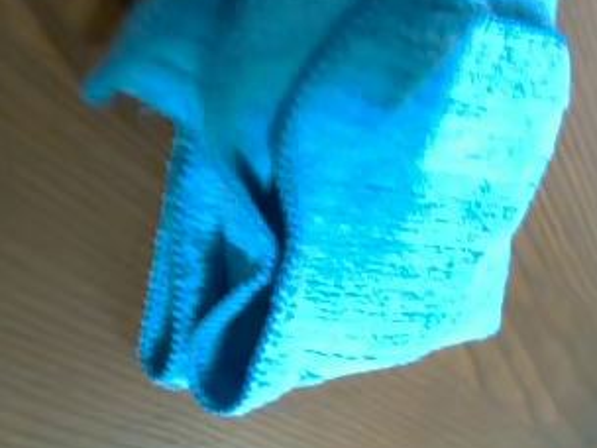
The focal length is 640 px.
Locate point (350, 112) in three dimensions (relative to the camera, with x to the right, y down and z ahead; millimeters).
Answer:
(11, -25, 147)

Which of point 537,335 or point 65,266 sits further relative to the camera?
point 537,335

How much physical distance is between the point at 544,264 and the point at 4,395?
0.277 meters

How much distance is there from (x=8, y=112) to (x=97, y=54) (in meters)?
0.024

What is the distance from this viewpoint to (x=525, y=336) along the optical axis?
1.184ft

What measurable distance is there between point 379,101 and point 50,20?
75 millimetres

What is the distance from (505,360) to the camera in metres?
0.355

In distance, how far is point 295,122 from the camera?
5.49 inches

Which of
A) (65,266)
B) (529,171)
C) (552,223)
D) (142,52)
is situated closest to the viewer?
(142,52)

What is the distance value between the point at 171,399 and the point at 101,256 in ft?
0.194

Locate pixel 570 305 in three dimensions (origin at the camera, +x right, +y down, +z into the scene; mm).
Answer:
(159, 49, 389)

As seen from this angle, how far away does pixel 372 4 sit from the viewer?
144 millimetres

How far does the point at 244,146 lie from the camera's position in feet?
0.462

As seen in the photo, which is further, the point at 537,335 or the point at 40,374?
the point at 537,335

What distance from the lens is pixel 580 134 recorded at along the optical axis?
0.318 m

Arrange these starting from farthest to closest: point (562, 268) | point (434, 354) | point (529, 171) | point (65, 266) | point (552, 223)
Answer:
point (562, 268) > point (552, 223) > point (434, 354) > point (529, 171) > point (65, 266)

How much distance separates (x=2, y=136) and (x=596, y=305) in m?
0.382

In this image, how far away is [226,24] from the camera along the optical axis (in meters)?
0.138

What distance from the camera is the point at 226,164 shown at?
14.2cm

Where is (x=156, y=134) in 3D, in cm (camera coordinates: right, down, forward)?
(-3.7, -2.3, 16.2)

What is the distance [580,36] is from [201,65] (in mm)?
210

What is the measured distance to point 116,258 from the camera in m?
0.166

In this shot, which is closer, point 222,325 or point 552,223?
point 222,325
